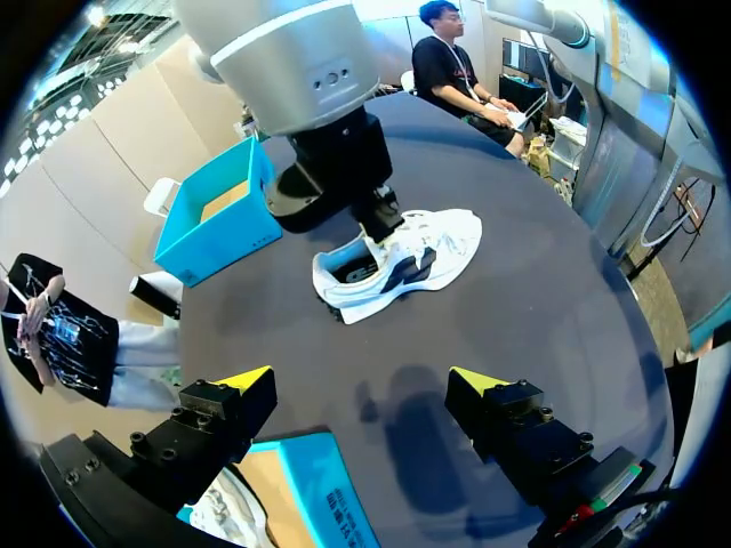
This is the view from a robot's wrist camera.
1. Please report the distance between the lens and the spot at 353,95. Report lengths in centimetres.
11.2
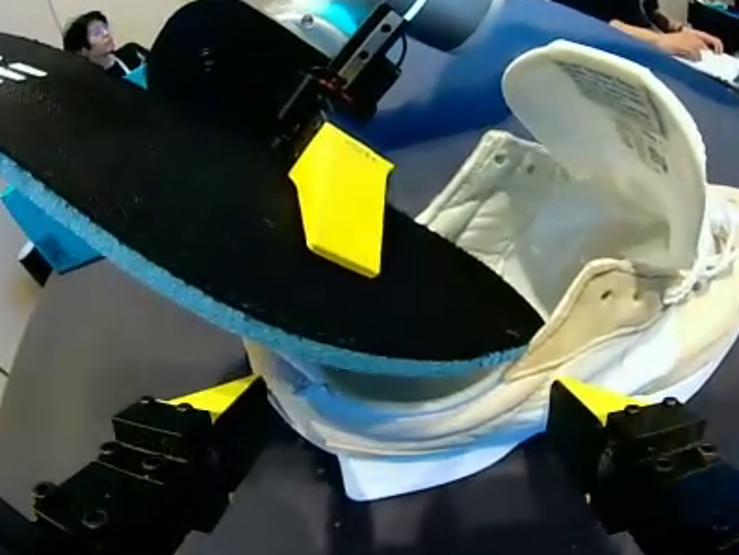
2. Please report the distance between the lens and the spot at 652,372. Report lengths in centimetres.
12.6
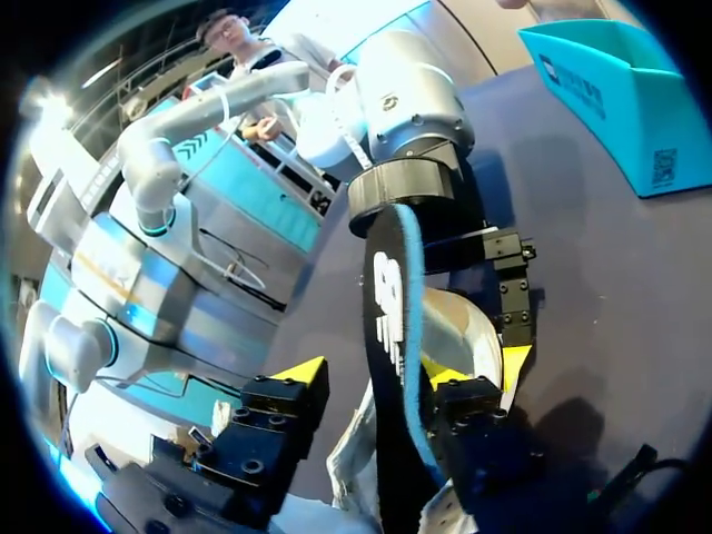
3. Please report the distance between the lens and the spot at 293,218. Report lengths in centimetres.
247.8
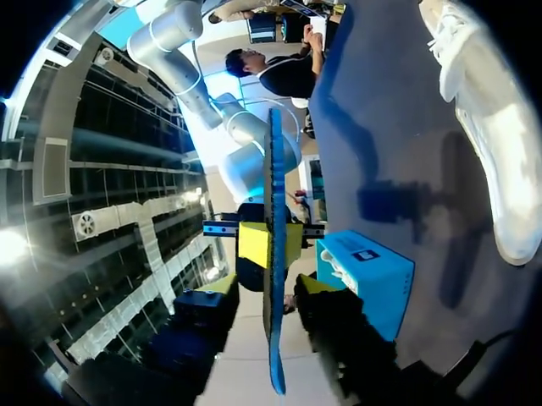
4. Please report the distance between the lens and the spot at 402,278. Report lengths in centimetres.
26.1
